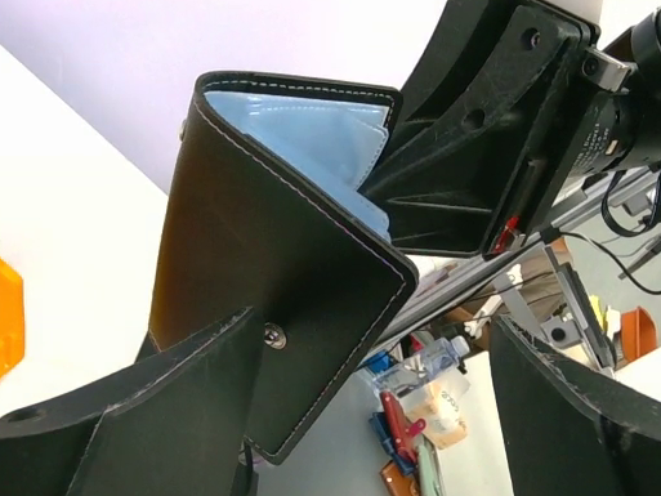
Operator: If this image were displayed normally, would the part of the orange box at (1, 284) show up on the right or left half?
Robot: left
Operator: When the orange box at (1, 284) is dragged toward the photo's centre, which side of it leads, right or left?
Robot: right
